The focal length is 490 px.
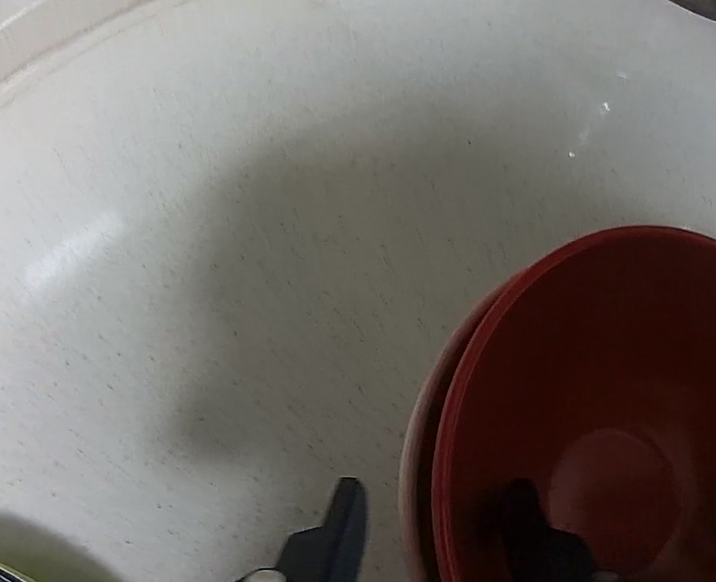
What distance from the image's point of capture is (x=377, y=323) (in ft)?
0.56

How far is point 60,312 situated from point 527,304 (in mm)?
176

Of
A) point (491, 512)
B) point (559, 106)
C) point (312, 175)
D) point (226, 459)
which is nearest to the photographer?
point (491, 512)

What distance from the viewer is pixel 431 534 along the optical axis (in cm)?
7.5

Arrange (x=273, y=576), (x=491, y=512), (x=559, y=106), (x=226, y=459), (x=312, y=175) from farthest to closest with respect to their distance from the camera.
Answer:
(x=559, y=106), (x=312, y=175), (x=226, y=459), (x=491, y=512), (x=273, y=576)

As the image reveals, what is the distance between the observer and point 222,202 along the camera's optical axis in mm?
195

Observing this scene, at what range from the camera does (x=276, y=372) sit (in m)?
0.16

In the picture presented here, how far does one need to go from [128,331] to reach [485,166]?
0.16 metres

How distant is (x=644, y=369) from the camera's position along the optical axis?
12.3 centimetres

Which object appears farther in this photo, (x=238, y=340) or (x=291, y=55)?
(x=291, y=55)

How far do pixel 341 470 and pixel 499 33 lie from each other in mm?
258

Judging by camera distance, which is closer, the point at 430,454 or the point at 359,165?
the point at 430,454

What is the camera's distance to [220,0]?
10.67 inches

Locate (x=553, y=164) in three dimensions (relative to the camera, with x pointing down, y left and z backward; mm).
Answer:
(-61, -88, -209)

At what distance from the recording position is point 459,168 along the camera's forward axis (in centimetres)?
20.5

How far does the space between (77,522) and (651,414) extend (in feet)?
0.65

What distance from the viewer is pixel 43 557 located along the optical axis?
0.13 meters

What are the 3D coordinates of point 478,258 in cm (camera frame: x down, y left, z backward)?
(-1.3, -4.6, -18.4)

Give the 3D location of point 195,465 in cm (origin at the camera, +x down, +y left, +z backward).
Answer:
(5.6, 5.6, -14.9)

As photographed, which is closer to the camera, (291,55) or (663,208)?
(663,208)

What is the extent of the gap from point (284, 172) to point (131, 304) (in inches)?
3.23

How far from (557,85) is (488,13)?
78 millimetres

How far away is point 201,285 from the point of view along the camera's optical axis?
17.8cm
